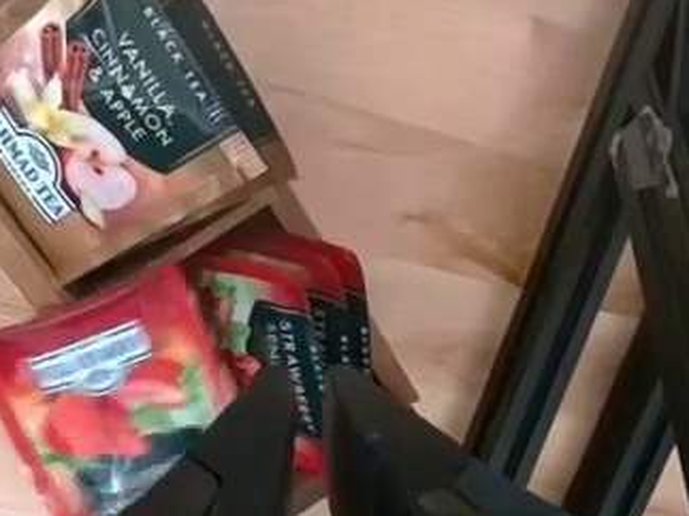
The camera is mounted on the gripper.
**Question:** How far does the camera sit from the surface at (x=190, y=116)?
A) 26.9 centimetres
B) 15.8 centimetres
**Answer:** B

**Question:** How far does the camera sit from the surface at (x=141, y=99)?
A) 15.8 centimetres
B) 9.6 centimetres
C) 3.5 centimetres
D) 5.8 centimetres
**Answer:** A

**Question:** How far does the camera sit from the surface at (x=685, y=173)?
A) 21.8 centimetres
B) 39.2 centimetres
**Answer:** A

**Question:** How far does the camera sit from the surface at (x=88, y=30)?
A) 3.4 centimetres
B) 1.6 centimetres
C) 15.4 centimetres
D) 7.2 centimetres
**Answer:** C

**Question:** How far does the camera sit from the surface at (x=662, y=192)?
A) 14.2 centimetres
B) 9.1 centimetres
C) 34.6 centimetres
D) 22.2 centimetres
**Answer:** D

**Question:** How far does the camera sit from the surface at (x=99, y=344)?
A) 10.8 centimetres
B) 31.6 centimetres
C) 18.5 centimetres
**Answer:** C

